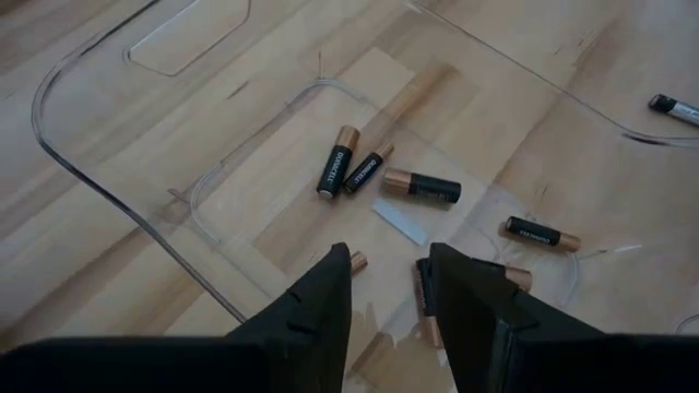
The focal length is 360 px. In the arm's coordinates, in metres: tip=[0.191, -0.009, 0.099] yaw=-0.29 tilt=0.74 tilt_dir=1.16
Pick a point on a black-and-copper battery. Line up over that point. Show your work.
Black-and-copper battery: at (329, 187)
Where the gripper would land: (349, 301)
Gap right in the image: about -0.015 m
Gap up in the image: about 0.067 m
Image right, in the arm's axes = (cos(yaw), sin(yaw)) = (cos(-0.29), sin(-0.29)) = (0.958, -0.286)
Image up, in the arm's axes = (-sin(yaw), cos(yaw)) = (0.286, 0.958)
Move = gap right * image right + gap up * image up = -0.015 * (0.958, -0.286) + 0.067 * (0.286, 0.958) = (0.005, 0.068) m
Target = tip + move = (0.191, -0.009) + (0.005, 0.068) = (0.196, 0.059) m
Length of the move = sqrt(0.005^2 + 0.068^2) = 0.068 m
Lined up to begin with (within 0.02 m)? 0.068 >= 0.02, so no
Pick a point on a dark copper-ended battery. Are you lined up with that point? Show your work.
Dark copper-ended battery: at (367, 168)
Where the gripper would land: (349, 301)
Gap right in the image: about 0.010 m
Gap up in the image: about 0.082 m
Image right, in the arm's axes = (cos(yaw), sin(yaw)) = (cos(-0.29), sin(-0.29)) = (0.958, -0.286)
Image up, in the arm's axes = (-sin(yaw), cos(yaw)) = (0.286, 0.958)
Move = gap right * image right + gap up * image up = 0.010 * (0.958, -0.286) + 0.082 * (0.286, 0.958) = (0.033, 0.076) m
Target = tip + move = (0.191, -0.009) + (0.033, 0.076) = (0.224, 0.067) m
Length of the move = sqrt(0.033^2 + 0.076^2) = 0.083 m
Lined up (within 0.02 m)? 0.083 >= 0.02, so no
